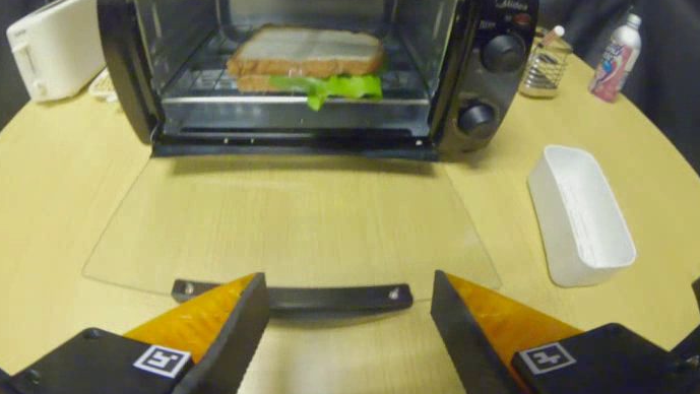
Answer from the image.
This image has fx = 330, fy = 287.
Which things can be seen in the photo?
Toaster oven, sandwich, white tray, bottle, white toaster, gripper fingers, table
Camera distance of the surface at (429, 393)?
17.9 cm
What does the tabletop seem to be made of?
Light-coloured wood
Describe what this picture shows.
A two-fingered gripper faces an open toaster oven with a lettuce sandwich inside, on a round table with a few other items around it.
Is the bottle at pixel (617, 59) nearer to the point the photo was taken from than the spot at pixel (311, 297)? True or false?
false
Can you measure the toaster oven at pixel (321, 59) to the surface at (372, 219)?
14.7 cm
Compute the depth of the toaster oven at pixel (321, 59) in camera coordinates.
22.4 cm
